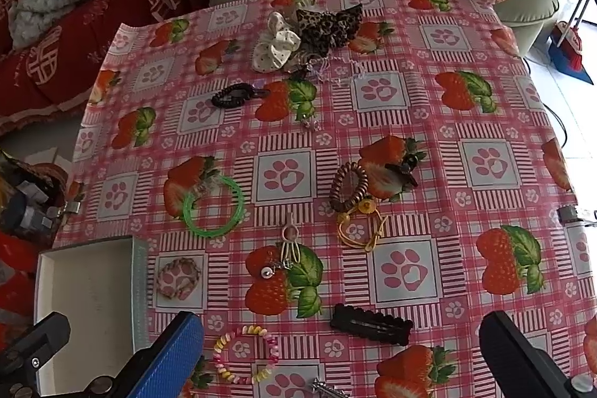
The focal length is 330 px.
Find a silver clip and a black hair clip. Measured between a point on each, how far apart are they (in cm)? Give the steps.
Silver clip: at (335, 395), depth ~ 29.4 cm
Black hair clip: at (373, 325), depth ~ 31.3 cm
Difference in the image plane ~ 7.9 cm
Depth difference = 31.3 - 29.4 = 1.9 cm
Distance = sqrt(difference in the image plane**2 + depth difference**2) = sqrt(7.9**2 + 1.9**2) = 8.1 cm
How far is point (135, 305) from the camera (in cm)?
30.6
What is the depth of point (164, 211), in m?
0.377
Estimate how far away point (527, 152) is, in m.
0.377
